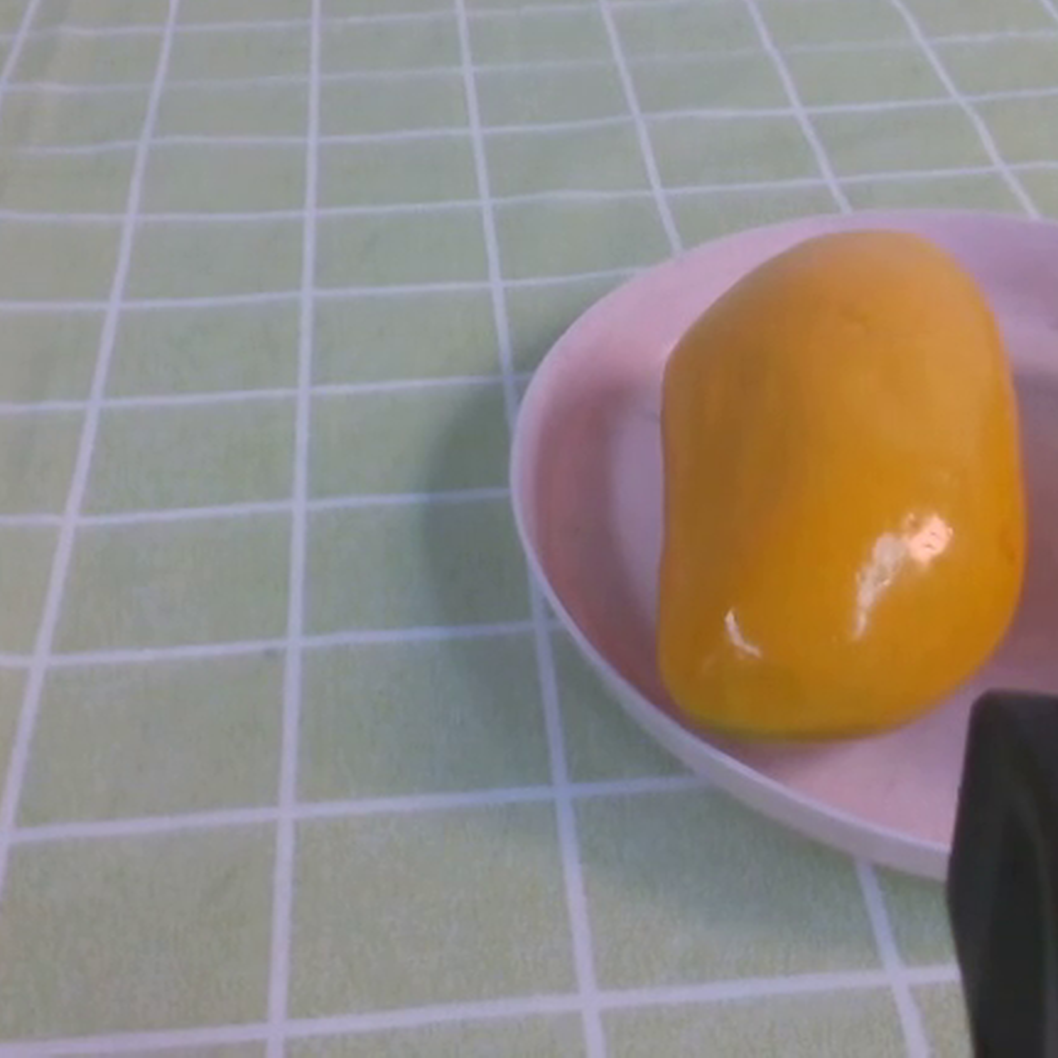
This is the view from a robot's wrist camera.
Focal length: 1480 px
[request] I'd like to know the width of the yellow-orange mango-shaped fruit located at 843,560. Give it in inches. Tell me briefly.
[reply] Just about 2.3 inches.
